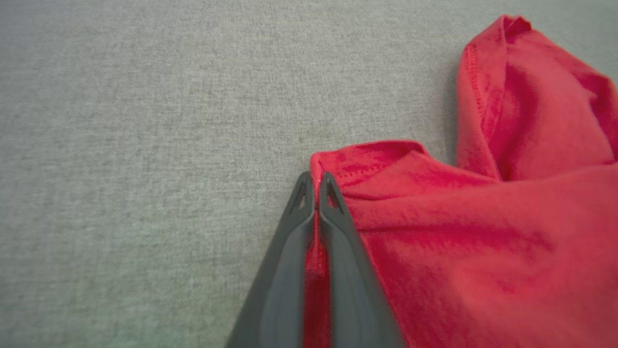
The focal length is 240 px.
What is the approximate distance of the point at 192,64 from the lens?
111 mm

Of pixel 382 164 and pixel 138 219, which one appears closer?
pixel 138 219

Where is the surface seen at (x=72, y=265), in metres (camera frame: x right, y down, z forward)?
(-0.076, 0.031, 0.069)

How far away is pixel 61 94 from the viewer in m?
0.095

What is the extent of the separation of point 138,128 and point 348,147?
8.6 cm

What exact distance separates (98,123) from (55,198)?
3.2cm

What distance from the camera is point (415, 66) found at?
0.429ft

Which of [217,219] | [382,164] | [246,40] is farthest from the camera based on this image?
[246,40]

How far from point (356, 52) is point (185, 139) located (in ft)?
0.323

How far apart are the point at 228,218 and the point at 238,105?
0.050 metres

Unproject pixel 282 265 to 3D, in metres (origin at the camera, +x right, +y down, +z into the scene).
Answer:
(-0.008, 0.027, 0.063)

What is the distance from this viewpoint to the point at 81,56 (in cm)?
10.6

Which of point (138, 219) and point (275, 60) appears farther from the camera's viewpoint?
point (275, 60)

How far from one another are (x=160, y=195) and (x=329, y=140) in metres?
0.068

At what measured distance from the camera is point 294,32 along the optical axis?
0.432 feet

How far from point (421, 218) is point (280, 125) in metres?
0.066

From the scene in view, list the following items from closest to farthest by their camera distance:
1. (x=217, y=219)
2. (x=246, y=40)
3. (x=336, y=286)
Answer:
1. (x=336, y=286)
2. (x=217, y=219)
3. (x=246, y=40)

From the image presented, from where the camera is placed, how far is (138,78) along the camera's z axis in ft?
0.340

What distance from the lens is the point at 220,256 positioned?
0.076 meters

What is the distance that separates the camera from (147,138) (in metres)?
0.091

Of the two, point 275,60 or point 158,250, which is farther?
point 275,60

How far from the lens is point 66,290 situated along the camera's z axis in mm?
66

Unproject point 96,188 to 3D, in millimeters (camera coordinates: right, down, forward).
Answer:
(-77, 8, 80)
